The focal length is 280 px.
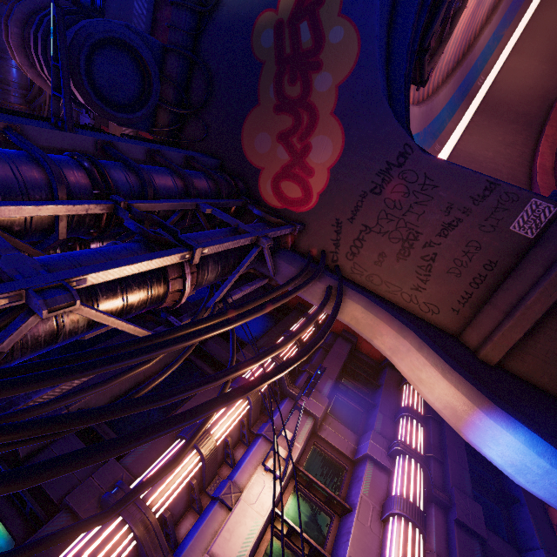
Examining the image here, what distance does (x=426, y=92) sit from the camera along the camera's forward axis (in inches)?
877

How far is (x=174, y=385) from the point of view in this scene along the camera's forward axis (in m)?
8.33

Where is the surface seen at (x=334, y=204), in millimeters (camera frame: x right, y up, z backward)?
(1972, 2613, -9781)

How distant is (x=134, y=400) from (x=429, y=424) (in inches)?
420

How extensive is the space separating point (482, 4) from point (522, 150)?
47.0 ft

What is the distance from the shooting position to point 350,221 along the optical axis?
9.69m

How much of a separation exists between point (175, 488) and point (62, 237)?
535cm

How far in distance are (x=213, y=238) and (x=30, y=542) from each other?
5547mm

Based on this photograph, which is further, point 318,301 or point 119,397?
point 318,301

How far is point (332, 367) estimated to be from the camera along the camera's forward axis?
34.4 feet

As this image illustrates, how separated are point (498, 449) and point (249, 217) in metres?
10.1

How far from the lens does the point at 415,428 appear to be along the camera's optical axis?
8.54 m

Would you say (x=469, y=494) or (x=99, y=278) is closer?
(x=99, y=278)

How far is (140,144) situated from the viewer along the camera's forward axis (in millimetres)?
8180

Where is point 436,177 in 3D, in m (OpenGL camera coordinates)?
(4.68, 3.00, -8.25)

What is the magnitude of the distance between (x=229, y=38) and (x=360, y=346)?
1332 centimetres

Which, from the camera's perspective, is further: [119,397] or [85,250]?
[119,397]

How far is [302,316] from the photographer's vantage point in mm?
11898

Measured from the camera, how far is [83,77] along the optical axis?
7.94 meters

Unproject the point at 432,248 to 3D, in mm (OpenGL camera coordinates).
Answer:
(4858, 944, -8758)

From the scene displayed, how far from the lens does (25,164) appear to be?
504 cm

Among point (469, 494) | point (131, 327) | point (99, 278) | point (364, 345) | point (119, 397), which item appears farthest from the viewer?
point (364, 345)

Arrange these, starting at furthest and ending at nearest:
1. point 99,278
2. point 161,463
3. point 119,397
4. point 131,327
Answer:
point 119,397
point 161,463
point 131,327
point 99,278
